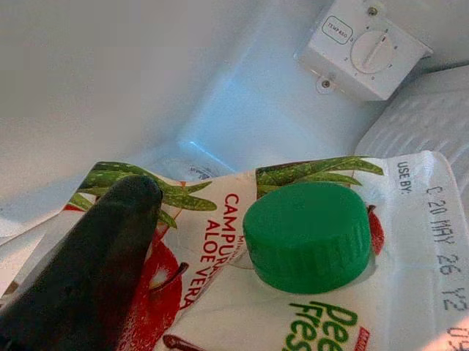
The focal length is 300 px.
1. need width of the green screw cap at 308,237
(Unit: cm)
2.8 centimeters
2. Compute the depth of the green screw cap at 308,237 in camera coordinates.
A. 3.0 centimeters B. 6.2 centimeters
B
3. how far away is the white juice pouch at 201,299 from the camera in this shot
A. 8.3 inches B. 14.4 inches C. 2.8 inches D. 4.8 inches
C
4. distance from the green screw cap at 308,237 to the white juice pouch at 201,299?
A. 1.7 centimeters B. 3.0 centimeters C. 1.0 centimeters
B
